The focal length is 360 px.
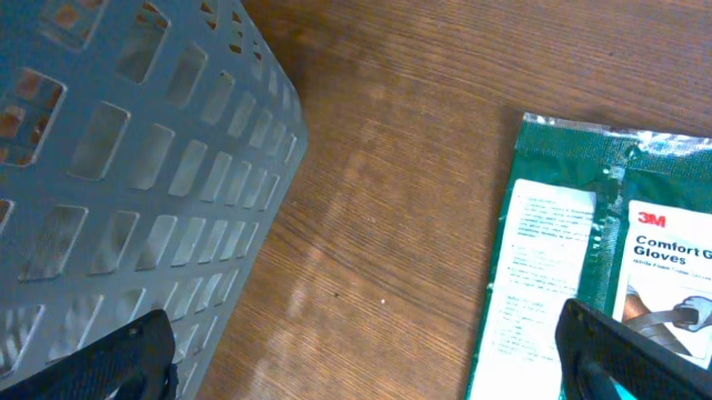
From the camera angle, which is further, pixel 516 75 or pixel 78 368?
pixel 516 75

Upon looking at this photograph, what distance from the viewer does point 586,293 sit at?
0.743ft

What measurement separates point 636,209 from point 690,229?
30 mm

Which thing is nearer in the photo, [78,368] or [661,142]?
[78,368]

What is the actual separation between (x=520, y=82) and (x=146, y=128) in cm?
25.2

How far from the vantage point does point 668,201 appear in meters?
0.22

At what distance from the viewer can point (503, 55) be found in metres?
0.28

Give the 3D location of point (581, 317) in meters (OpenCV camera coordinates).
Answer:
(0.053, 0.027, 0.084)

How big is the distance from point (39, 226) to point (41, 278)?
20 mm

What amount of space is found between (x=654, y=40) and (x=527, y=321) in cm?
21.6

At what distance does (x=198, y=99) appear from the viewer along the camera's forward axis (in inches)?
6.14

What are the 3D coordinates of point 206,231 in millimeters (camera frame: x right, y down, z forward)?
(-83, 17, 200)

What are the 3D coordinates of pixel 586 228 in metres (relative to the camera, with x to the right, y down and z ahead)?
(0.149, 0.018, 0.232)

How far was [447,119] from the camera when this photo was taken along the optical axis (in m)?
0.28

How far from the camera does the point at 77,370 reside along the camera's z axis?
0.06 metres

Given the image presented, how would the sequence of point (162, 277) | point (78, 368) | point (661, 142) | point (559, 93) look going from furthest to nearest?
point (559, 93)
point (661, 142)
point (162, 277)
point (78, 368)

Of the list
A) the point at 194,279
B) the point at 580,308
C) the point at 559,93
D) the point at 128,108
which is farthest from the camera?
the point at 559,93

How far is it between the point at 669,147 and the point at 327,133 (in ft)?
0.78

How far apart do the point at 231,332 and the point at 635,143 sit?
13.01 inches

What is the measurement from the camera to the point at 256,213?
0.836ft

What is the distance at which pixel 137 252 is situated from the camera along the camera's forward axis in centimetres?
15.5

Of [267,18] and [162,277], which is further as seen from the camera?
[267,18]

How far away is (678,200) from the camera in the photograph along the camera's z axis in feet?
0.72
